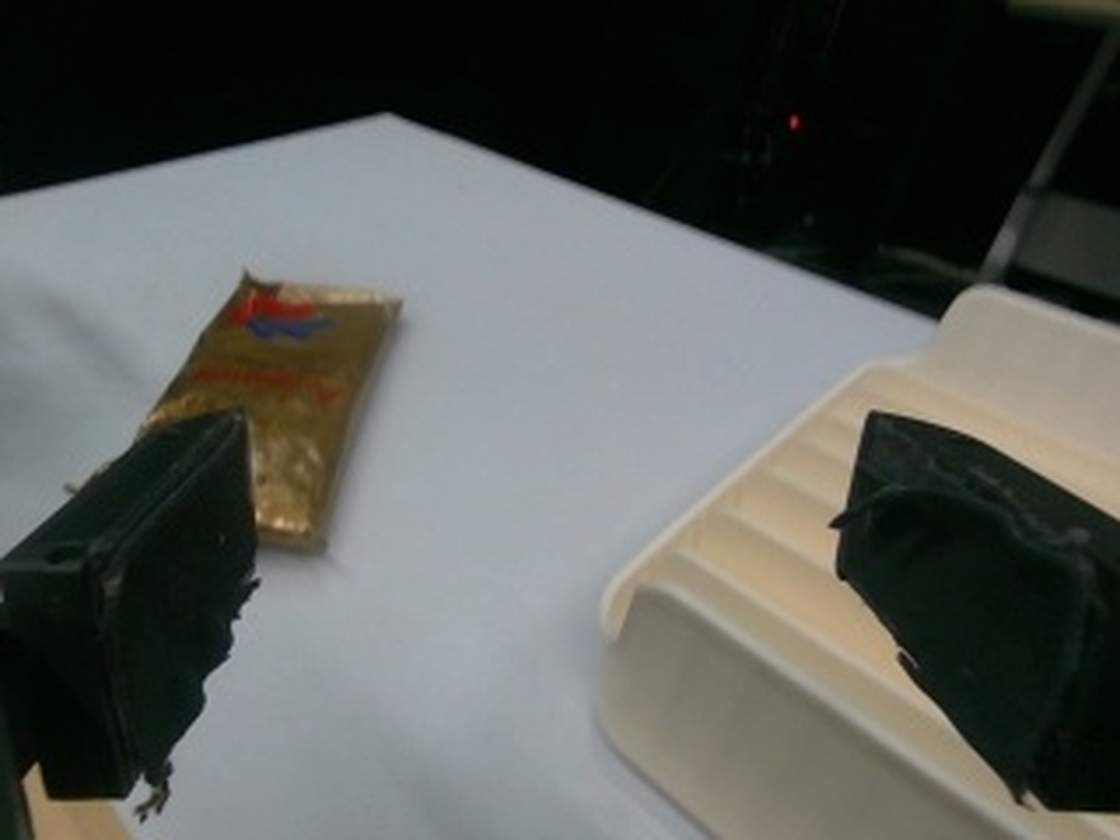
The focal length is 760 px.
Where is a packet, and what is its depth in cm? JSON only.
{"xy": [285, 358], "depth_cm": 35.5}
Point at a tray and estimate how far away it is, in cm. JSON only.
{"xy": [768, 715], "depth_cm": 16.7}
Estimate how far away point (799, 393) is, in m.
0.402
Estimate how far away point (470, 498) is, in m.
0.325
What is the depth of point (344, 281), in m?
0.473
